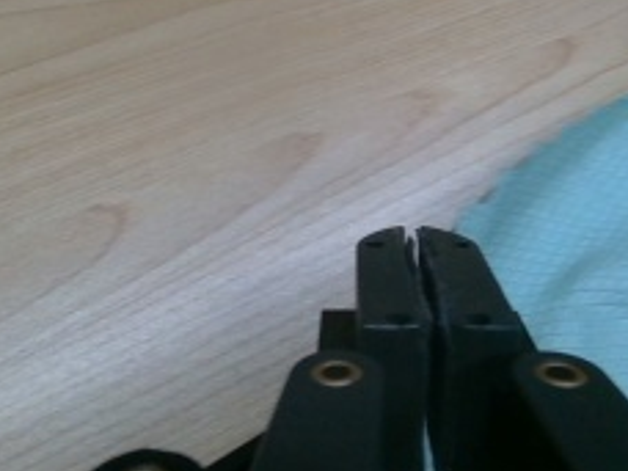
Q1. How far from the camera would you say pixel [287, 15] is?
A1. 17 centimeters

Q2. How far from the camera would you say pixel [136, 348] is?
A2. 13 centimeters

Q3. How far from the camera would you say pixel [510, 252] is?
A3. 13 centimeters

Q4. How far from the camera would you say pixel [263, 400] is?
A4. 13 centimeters

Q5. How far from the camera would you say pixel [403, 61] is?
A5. 17 centimeters

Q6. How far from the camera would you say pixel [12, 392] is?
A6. 12 centimeters

